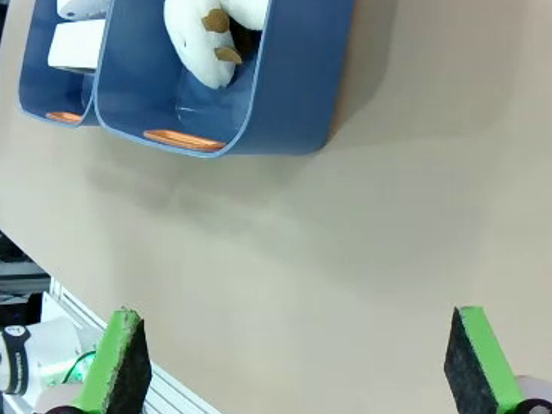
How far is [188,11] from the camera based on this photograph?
0.40m

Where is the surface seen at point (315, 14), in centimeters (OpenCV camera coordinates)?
(2.6, -12.7, 34.2)

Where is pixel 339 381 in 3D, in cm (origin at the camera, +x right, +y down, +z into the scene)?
(4.7, 13.1, 39.1)

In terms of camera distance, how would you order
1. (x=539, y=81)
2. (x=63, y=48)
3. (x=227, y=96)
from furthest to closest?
(x=63, y=48) → (x=227, y=96) → (x=539, y=81)

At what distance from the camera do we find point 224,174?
1.562 ft

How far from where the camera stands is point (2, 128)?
87.0cm

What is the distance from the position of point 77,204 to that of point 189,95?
0.856 feet

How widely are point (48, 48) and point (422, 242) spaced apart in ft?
1.60

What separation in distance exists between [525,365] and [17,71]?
0.86 m

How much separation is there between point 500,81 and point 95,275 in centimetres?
50.5

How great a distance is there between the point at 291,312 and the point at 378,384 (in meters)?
0.09

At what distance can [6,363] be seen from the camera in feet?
2.71

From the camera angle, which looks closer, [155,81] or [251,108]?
[251,108]

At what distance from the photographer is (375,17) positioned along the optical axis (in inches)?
14.68

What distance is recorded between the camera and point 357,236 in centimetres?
38.3

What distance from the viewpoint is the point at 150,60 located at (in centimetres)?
47.4

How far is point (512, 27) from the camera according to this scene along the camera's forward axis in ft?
1.00

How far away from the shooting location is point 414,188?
35.2cm

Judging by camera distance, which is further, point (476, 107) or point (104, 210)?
point (104, 210)

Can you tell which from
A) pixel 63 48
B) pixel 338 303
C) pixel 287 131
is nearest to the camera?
pixel 287 131

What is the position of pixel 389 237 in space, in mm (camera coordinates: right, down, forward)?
(77, 21, 366)

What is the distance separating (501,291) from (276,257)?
185mm

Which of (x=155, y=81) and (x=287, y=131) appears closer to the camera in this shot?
(x=287, y=131)
